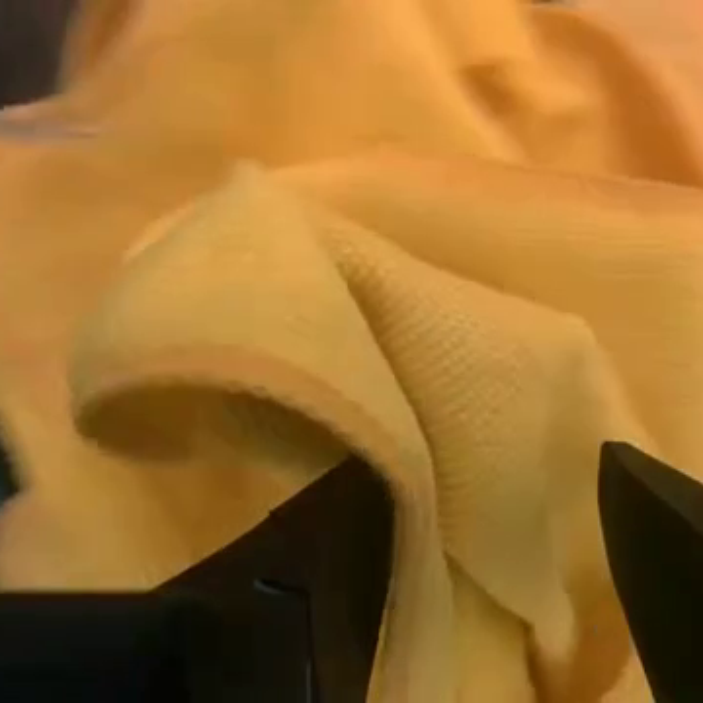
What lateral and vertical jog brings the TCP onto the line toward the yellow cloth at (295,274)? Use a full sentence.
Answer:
For a straight-on approach to the yellow cloth at (295,274), shift the end effector 3.2 cm to the left and 3.5 cm up.
